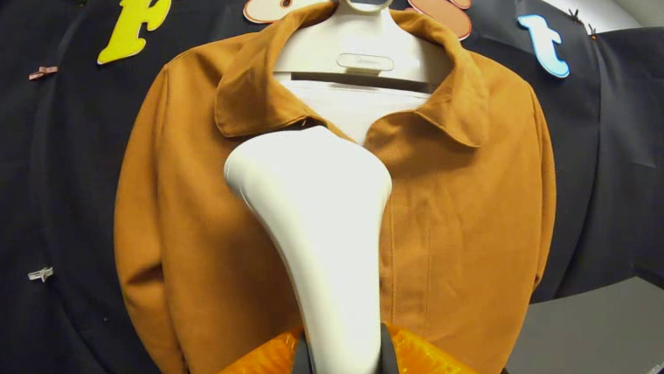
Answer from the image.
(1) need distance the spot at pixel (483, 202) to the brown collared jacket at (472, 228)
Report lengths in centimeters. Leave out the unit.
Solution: 2.6
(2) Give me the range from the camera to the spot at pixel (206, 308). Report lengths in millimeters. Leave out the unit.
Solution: 200
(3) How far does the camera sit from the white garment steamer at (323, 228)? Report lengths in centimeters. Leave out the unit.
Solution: 11.3
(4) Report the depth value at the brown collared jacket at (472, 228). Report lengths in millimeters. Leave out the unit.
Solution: 209
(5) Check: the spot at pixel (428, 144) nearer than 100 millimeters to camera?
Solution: No
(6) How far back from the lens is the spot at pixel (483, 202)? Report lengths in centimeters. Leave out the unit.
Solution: 20.9
